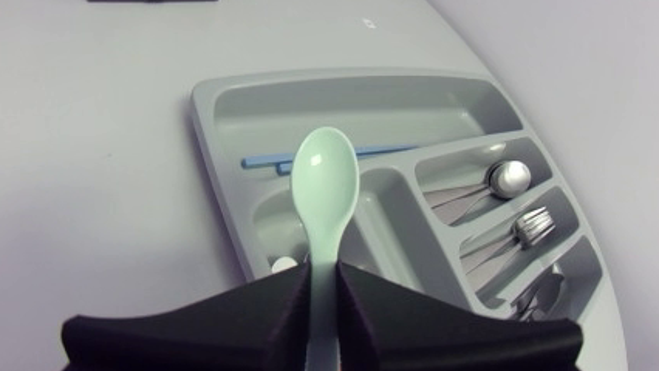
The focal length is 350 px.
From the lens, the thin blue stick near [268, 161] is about 0.238 meters away.
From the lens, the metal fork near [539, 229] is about 0.335 meters away.
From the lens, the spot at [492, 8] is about 0.545 meters away.
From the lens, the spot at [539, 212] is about 0.342 meters away.
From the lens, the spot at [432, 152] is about 0.257 meters away.
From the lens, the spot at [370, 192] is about 0.243 meters away.
